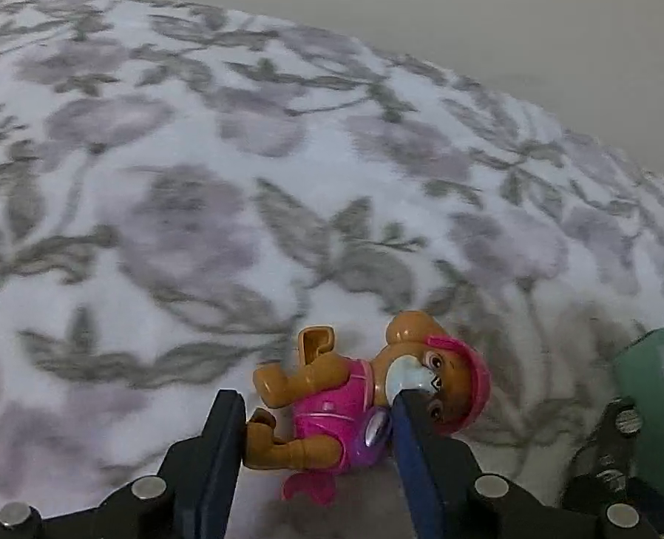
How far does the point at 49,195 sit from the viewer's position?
6.57 inches

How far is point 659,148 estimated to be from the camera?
351 millimetres

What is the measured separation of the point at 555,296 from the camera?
7.98 inches

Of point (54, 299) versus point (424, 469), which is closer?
point (424, 469)

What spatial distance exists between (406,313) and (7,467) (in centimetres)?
14.1

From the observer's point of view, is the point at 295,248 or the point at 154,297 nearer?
the point at 154,297

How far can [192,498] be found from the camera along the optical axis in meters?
0.07

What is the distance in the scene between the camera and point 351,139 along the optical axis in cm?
22.8

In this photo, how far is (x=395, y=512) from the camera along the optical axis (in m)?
0.13

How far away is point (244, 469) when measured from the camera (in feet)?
0.42

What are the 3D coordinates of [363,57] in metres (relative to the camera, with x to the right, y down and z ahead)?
(0.022, -0.144, 0.286)

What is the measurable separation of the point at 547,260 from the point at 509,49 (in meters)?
0.20

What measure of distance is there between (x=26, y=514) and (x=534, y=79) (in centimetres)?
40.4

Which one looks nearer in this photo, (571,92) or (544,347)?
(544,347)

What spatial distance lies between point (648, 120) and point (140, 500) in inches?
18.17

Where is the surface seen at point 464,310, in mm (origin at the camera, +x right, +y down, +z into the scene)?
(56, 17, 184)

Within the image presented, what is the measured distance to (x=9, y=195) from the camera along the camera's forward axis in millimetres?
161
